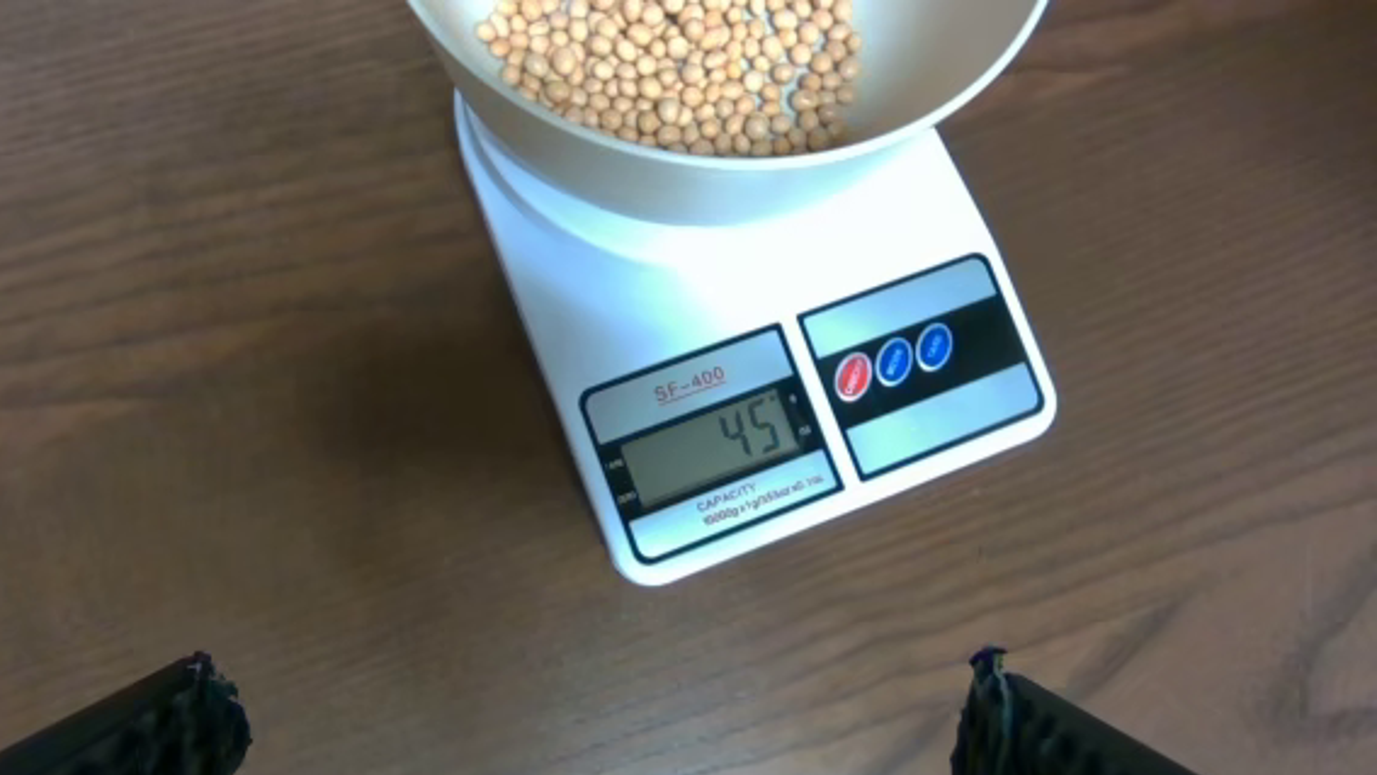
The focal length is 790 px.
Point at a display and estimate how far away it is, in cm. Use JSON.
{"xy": [727, 440], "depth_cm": 23.9}
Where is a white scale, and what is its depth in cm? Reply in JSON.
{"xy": [790, 360], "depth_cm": 24.4}
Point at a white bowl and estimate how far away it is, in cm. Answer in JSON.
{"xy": [943, 44], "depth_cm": 21.4}
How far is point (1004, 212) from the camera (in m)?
0.282
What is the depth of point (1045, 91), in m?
0.294
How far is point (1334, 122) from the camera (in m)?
0.298
